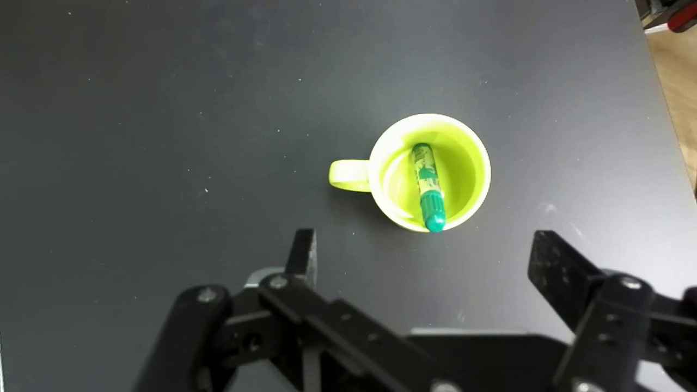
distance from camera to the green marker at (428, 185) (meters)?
approx. 0.301 meters
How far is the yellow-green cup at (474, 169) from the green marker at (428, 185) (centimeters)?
approx. 3.6 centimeters
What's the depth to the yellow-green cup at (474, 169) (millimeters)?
approx. 301 millimeters
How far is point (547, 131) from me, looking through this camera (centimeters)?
approx. 37.2 centimeters
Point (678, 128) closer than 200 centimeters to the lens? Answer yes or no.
yes
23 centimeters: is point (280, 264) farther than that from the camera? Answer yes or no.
yes
